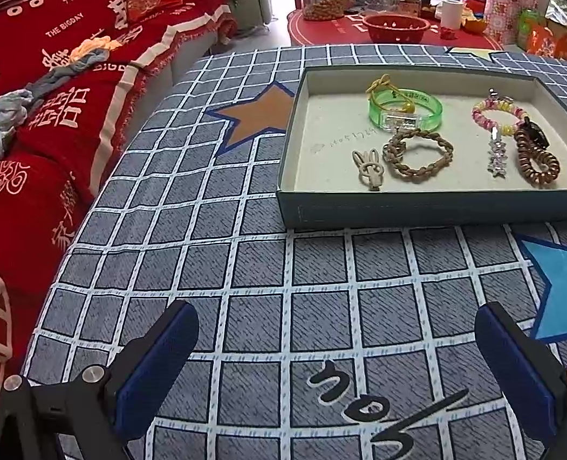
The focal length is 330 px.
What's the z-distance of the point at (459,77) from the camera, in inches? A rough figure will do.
Approx. 12 inches.
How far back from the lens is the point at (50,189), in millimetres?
Approx. 658 millimetres.
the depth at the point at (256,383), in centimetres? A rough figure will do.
Approx. 17 centimetres.
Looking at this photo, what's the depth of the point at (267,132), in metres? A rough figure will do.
Approx. 0.32 metres.
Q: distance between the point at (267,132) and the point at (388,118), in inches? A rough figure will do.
Approx. 5 inches.
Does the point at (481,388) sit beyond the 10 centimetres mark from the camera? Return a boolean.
True
